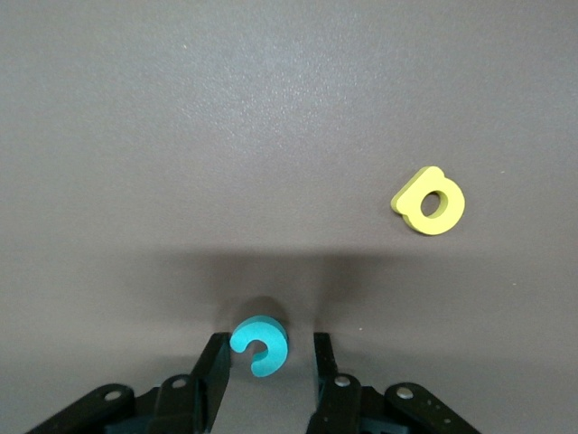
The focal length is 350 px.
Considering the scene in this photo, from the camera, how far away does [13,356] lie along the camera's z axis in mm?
153

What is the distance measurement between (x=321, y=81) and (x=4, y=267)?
0.155 m

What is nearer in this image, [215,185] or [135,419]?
[135,419]

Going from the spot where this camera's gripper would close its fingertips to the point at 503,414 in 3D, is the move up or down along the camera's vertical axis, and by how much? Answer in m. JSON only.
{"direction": "down", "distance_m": 0.025}

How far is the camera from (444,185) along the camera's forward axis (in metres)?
0.139

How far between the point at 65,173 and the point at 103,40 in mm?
56

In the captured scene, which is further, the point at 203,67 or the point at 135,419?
the point at 203,67

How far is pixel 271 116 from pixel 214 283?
7.4 cm

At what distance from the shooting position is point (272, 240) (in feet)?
0.484

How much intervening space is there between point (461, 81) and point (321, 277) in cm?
9.8

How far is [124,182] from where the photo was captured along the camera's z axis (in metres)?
0.145

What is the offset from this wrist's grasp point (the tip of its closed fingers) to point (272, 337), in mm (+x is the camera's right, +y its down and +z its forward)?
(2, -14, -21)

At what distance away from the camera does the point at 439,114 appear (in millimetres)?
142

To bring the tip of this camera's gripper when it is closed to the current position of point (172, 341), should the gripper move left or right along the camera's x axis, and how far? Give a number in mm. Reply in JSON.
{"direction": "left", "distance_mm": 42}

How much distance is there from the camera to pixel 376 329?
0.152 metres

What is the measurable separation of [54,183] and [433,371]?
0.182 meters

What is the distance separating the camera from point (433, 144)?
14.3 cm

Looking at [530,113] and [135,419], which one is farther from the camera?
[530,113]

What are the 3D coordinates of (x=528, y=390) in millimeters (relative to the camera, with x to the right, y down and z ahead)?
(106, 76, 156)

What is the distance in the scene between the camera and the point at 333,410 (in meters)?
0.095

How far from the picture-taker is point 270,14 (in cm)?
13.7

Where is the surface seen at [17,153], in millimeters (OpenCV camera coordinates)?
(-113, -28, 143)

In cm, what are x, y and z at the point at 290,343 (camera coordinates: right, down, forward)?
(-0.1, 5.3, 15.3)

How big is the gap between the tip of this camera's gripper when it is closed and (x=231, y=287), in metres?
0.040
